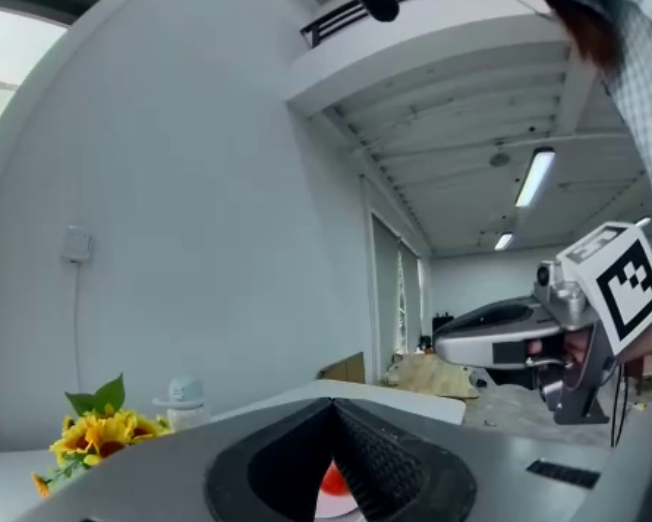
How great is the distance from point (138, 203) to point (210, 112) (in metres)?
0.530

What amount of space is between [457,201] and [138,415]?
11.781 ft

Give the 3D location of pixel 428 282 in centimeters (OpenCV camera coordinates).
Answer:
(219.8, 41.7, 447.8)

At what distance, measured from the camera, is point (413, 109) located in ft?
5.226

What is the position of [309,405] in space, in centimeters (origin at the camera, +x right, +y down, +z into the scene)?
(-0.8, 6.7, 8.9)

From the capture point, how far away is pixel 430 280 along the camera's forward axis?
451.1cm

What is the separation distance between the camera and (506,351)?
0.133 metres

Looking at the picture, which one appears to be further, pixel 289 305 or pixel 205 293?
pixel 289 305

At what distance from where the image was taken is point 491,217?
320.6cm

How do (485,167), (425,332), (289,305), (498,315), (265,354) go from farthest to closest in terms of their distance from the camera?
(425,332) → (485,167) → (289,305) → (265,354) → (498,315)

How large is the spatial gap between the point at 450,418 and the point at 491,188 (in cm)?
305.9

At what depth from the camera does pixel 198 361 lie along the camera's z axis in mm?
632

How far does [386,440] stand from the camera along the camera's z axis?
6.0 cm

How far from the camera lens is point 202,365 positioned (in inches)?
25.14

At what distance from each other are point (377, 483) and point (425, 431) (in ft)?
0.097

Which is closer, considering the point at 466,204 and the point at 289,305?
the point at 289,305

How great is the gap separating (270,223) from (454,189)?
2613 millimetres

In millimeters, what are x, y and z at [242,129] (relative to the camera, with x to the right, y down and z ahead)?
(-391, -635, 965)

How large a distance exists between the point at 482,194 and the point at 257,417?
11.414ft

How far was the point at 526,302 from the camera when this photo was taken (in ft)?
0.536

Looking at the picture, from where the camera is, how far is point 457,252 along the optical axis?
4.346m

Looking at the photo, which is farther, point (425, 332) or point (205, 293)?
point (425, 332)

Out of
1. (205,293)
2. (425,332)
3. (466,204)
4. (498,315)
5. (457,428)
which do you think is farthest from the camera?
(425,332)
